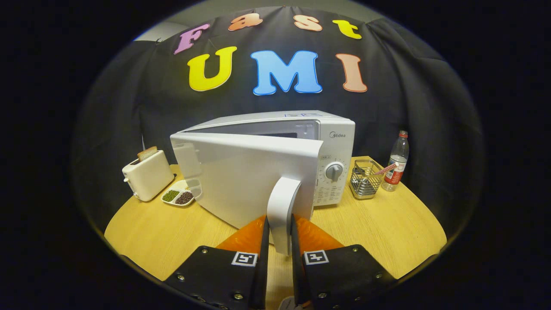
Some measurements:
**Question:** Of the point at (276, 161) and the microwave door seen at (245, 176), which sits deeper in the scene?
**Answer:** That would be the microwave door seen at (245, 176).

